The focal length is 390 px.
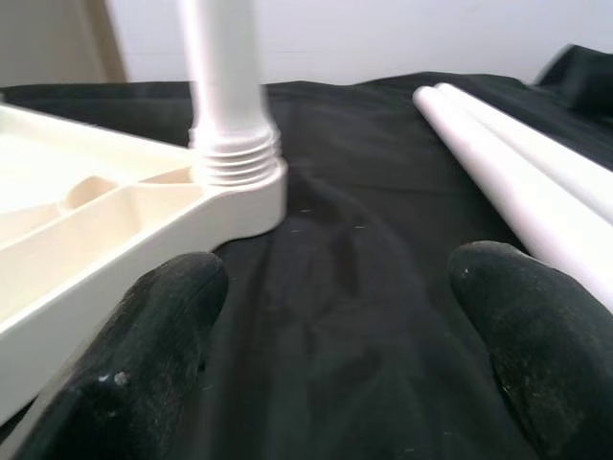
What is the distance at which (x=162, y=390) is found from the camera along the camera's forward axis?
0.066 metres

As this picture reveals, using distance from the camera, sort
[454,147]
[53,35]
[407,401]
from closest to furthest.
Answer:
[407,401] < [454,147] < [53,35]

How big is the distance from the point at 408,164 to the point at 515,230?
0.423 feet

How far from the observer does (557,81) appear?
49.4 cm

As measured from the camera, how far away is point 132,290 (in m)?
0.077

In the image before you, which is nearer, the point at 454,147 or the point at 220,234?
the point at 220,234

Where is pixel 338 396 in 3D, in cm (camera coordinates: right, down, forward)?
(1.3, 6.8, 15.1)

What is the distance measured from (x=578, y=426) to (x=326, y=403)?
0.102m

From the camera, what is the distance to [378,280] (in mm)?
208

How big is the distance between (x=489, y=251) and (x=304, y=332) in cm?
10.9

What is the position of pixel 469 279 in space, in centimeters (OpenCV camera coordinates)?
(3.8, 1.3, 9.0)

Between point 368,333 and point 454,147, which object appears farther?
point 454,147

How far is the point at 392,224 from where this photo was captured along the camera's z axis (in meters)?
0.254

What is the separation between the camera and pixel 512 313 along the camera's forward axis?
0.076 meters

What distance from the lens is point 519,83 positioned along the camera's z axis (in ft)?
1.672

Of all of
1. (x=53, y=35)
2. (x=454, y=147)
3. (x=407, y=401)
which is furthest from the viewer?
(x=53, y=35)

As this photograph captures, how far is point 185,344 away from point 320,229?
0.180m

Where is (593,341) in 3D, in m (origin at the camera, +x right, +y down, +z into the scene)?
(0.045, 0.019, 0.061)

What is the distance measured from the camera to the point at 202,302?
0.082 m

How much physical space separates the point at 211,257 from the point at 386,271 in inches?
5.45

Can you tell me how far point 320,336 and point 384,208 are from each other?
0.122 m

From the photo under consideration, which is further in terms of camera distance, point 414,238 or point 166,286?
point 414,238

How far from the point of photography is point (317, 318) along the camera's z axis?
0.186 meters
